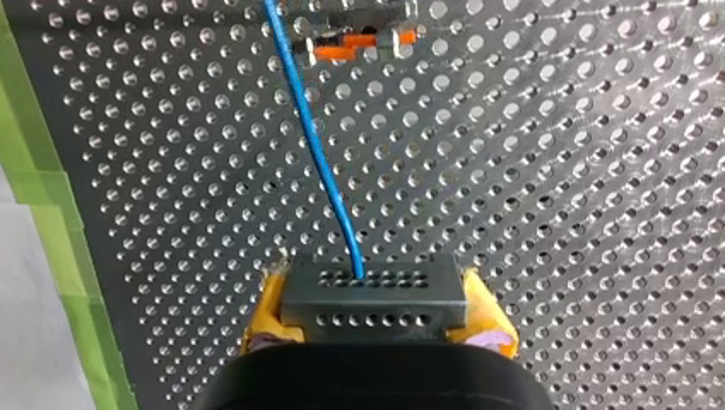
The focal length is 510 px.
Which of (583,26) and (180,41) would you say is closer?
(583,26)

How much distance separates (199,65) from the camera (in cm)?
32.5

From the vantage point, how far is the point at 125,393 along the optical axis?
1.511ft

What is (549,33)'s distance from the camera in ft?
0.938

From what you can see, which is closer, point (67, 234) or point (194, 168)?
point (194, 168)

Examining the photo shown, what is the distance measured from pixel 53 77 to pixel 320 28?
0.187 meters

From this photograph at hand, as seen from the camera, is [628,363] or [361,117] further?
[628,363]

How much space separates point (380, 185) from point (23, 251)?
0.298 meters

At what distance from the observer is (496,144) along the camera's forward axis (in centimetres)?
31.6

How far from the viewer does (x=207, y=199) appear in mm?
364

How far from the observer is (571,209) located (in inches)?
12.81

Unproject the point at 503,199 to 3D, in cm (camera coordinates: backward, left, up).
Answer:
(-32.9, -8.9, 1.3)

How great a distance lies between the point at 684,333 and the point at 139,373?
0.427 metres

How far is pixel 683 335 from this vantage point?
350 mm

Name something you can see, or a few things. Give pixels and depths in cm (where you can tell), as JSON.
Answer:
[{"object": "dark grey connector", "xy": [371, 291], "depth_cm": 11.5}, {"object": "blue cable", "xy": [317, 146]}]

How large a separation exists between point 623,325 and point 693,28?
192 millimetres

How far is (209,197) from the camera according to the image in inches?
14.29

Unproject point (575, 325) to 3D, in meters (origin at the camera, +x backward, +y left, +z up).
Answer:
(-0.360, -0.147, -0.074)
